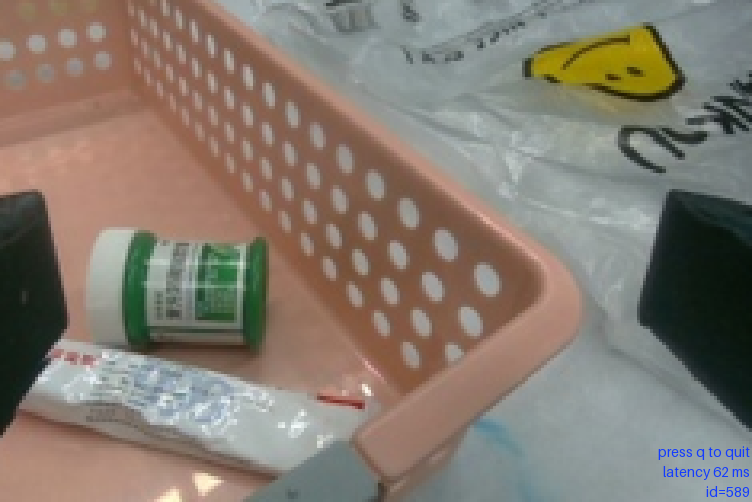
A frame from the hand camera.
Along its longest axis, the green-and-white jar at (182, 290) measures 2.1 inches.
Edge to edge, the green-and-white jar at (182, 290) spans 1.3 inches.
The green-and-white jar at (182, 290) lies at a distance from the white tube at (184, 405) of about 1.4 inches.
